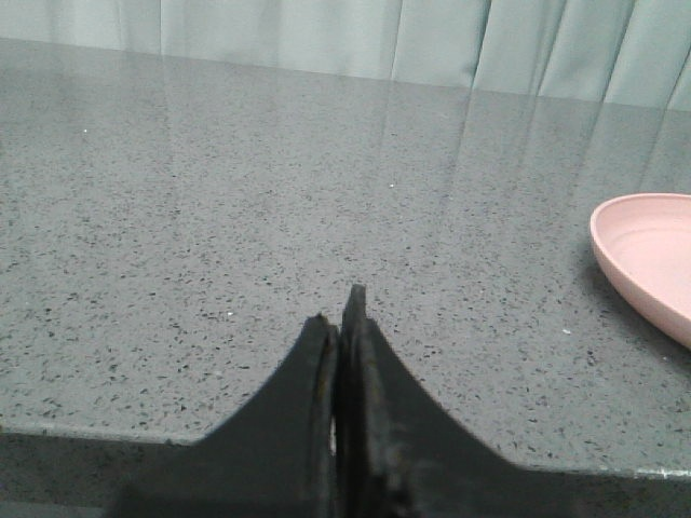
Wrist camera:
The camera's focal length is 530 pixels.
| foreground pick, the surface at (658, 381) vs the surface at (366, 334) | surface at (366, 334) |
| foreground pick, the surface at (623, 85) vs the surface at (117, 480) | surface at (117, 480) |
| foreground pick, the surface at (629, 89) vs the surface at (666, 486) | surface at (666, 486) |
| distance from camera to the surface at (445, 158) (inches) | 18 |
